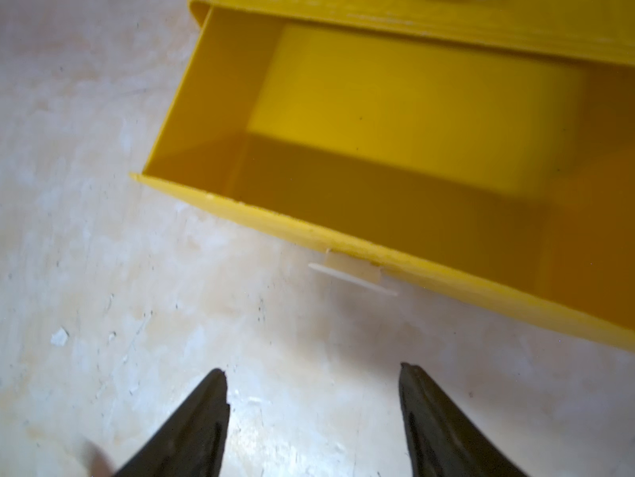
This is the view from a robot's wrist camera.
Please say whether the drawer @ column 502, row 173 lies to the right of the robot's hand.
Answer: yes
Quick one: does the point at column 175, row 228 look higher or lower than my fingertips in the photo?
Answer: higher
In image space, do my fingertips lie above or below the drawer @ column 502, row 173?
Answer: below
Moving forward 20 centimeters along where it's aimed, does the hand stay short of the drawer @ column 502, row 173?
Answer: no
